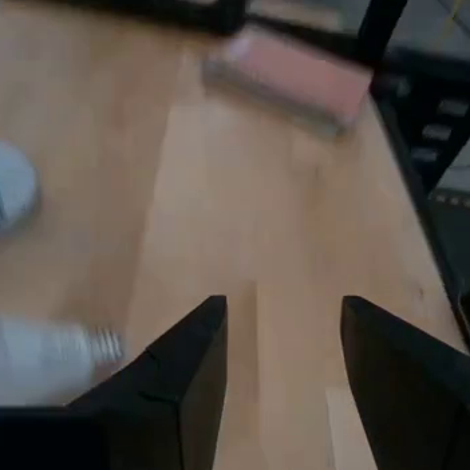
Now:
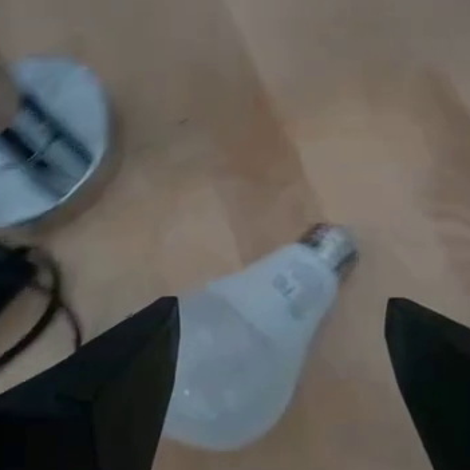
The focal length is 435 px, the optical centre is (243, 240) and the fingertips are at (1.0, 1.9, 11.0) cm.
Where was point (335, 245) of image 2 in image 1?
[108, 343]
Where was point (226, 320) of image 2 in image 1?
out of view
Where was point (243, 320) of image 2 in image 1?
[5, 350]
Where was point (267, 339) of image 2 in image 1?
[8, 366]
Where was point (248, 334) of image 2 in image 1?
[3, 360]
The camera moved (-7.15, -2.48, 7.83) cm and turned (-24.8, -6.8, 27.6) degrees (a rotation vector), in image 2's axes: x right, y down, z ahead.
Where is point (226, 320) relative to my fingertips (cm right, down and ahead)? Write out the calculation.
Match in image 1: out of view, so can't triangulate
Depth: about 14.8 cm
Right of the camera = (x - centre x) * depth / focal length = (226 - 243) * 14.8 / 435 = -0.6 cm
Down from the camera = (y - centre y) * depth / focal length = (320 - 240) * 14.8 / 435 = 2.7 cm
Offset = (right, down, depth) - fingertips = (-0.6, 2.7, 14.8) - (1.0, 1.9, 11.0) = (-1.6, 0.8, 3.8) cm
If I closed now, would that point be between the fingertips? no
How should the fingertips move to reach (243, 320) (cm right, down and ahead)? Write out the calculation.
Match in image 1: (5, 350)
Lens distortion: small
Corrected for the turn = (5, 350) rotated by (24.8, 6.8, -27.6) degrees = (105, 241)
Shift in x = 105 - 243 = -138 px
Pixels from centre = 105 - 243 = -138 px
Depth = (focal length * move right - pixels from centre * move ahead) / shift = (435 * (-7.15) - (-138) * 7.83) / (-138) = (-3110.25 - (-1080.54)) / (-138) = -2029.71 / (-138) = 14.7 cm
Right of the camera = (x - centre x) * depth / focal length = (243 - 243) * 14.7 / 435 = 0.0 cm
Down from the camera = (y - centre y) * depth / focal length = (320 - 240) * 14.7 / 435 = 2.7 cm
Offset = (right, down, depth) - fingertips = (0.0, 2.7, 14.7) - (1.0, 1.9, 11.0) = (-1.0, 0.8, 3.7) cm
If I closed now, would that point be between the fingertips? no
